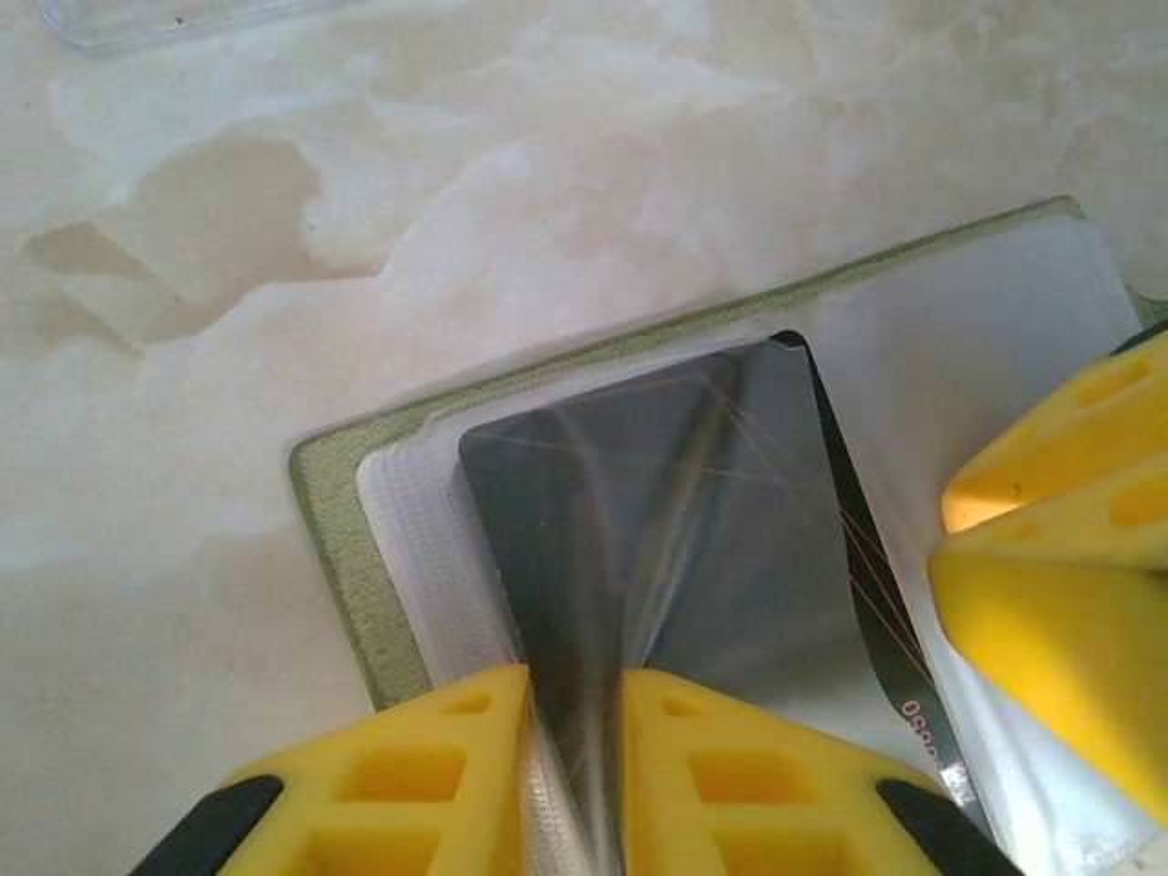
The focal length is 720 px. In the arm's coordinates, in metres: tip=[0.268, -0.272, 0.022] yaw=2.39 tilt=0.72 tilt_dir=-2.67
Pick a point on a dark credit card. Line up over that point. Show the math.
Dark credit card: at (676, 530)
Going straight down, the gripper lands at: (561, 698)
Error right in the image ~ 0.017 m
Error up in the image ~ 0.024 m
Image right, in the arm's axes = (cos(yaw), sin(yaw)) = (cos(2.39), sin(2.39)) = (-0.731, 0.683)
Image up, in the arm's axes = (-sin(yaw), cos(yaw)) = (-0.683, -0.731)
Move = error right * image right + error up * image up = 0.017 * (-0.731, 0.683) + 0.024 * (-0.683, -0.731) = (-0.029, -0.006) m
Goal = tip + move = (0.268, -0.272) + (-0.029, -0.006) = (0.239, -0.278) m
Distance to move = sqrt((-0.029)**2 + (-0.006)**2) = 0.030 m
Lined up before the move (within 0.02 m)? 0.030 >= 0.02, so no
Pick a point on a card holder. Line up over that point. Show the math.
Card holder: at (338, 530)
Going straight down, the gripper lands at: (561, 698)
Error right in the image ~ -0.032 m
Error up in the image ~ 0.022 m
Image right, in the arm's axes = (cos(yaw), sin(yaw)) = (cos(2.39), sin(2.39)) = (-0.731, 0.683)
Image up, in the arm's axes = (-sin(yaw), cos(yaw)) = (-0.683, -0.731)
Move = error right * image right + error up * image up = -0.032 * (-0.731, 0.683) + 0.022 * (-0.683, -0.731) = (0.008, -0.038) m
Goal = tip + move = (0.268, -0.272) + (0.008, -0.038) = (0.276, -0.310) m
Distance to move = sqrt(0.008**2 + (-0.038)**2) = 0.039 m
Lined up before the move (within 0.02 m)? 0.039 >= 0.02, so no
